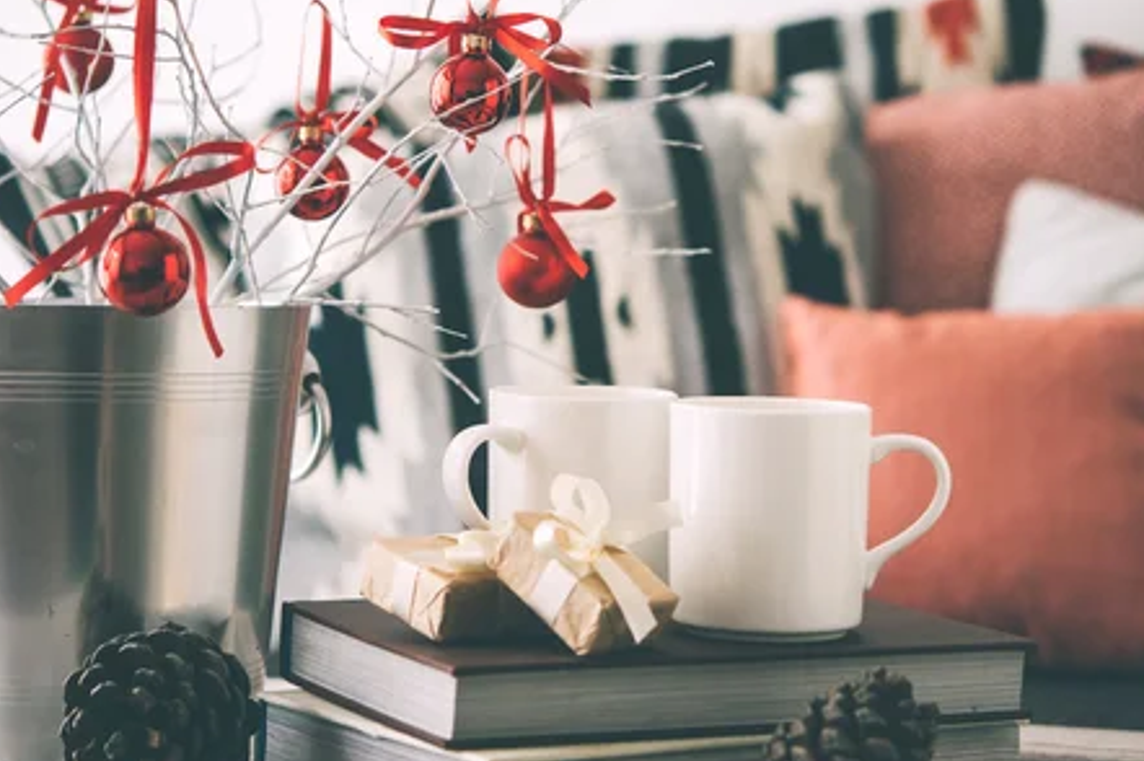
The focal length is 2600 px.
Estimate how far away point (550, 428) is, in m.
1.313
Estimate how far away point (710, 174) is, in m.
2.064
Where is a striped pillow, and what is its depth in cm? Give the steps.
Position in the image: (852, 45)
Opposite edges: (588, 66), (1044, 29)
Size in pixels = sqrt((1044 - 588)**2 + (66 - 29)**2) = 457 px
Real size ~ 39.9 cm
Depth = focal length * real size / size in pixels = 2600 * 39.9 / 457 = 227.0 cm
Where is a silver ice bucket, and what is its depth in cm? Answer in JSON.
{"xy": [66, 500], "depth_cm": 127.0}
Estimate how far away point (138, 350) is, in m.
1.271
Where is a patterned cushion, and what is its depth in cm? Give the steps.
Position in the image: (609, 322)
Opposite edges: (291, 508), (858, 143)
Size in pixels = sqrt((858 - 291)**2 + (508 - 143)**2) = 674 px
Real size ~ 52.6 cm
Depth = focal length * real size / size in pixels = 2600 * 52.6 / 674 = 202.9 cm
